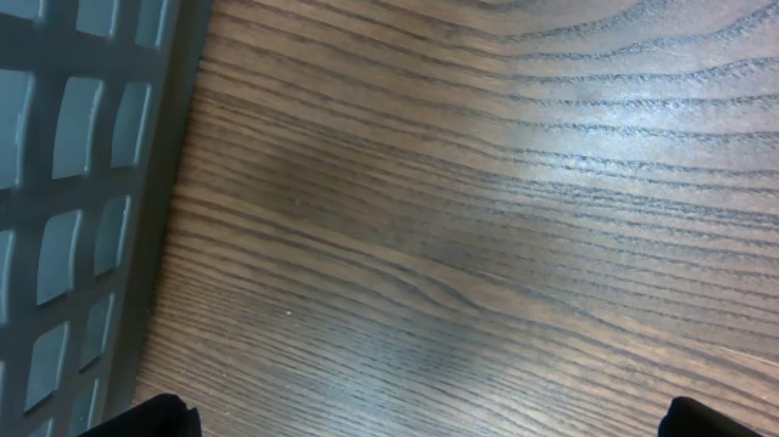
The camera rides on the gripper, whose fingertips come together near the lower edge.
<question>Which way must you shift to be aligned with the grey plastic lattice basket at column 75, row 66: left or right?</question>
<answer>Left.</answer>
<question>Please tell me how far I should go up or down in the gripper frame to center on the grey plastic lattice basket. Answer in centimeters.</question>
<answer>Up: 6.5 cm.</answer>
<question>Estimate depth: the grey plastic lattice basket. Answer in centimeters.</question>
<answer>Roughly 10.7 cm.</answer>
